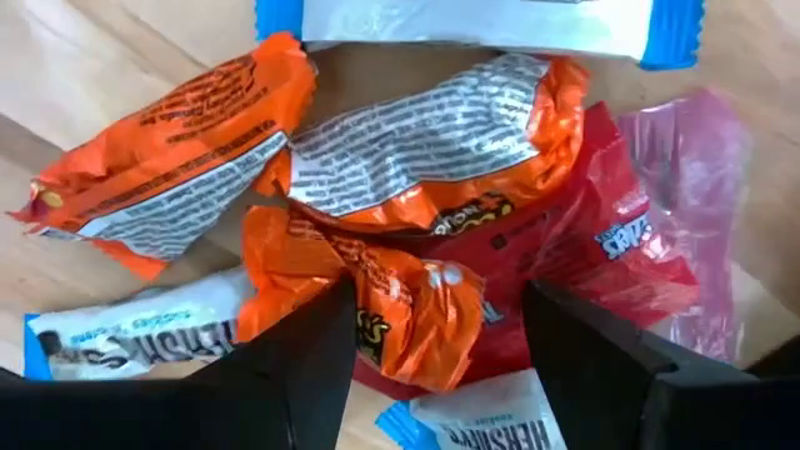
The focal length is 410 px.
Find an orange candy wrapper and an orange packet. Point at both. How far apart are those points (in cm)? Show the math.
Orange candy wrapper: pixel (420, 295), depth ≈ 9.5 cm
Orange packet: pixel (138, 191), depth ≈ 8.9 cm
Difference across the image ≈ 6.7 cm
Depth difference = 9.5 − 8.9 = 0.6 cm
Total distance = √(difference across the image² + depth difference²) = √(6.7² + 0.6²) = 6.7 cm
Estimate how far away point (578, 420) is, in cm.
7.9
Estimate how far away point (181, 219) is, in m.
0.09
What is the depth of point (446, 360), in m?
0.10
